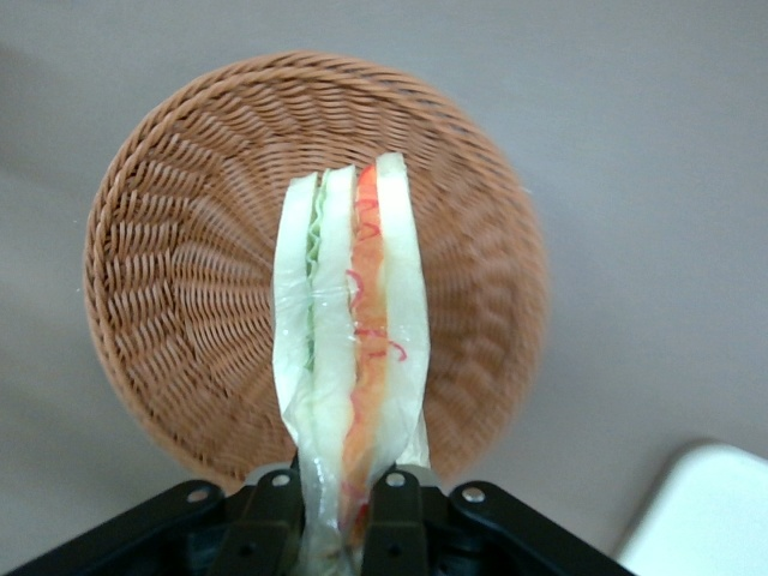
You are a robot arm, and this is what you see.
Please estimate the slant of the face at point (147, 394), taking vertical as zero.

33°

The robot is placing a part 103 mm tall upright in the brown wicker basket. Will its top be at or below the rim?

no

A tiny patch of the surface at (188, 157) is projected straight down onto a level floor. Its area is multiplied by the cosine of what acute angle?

63°

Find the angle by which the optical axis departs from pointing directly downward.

12°

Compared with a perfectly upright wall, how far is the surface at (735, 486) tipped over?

89°

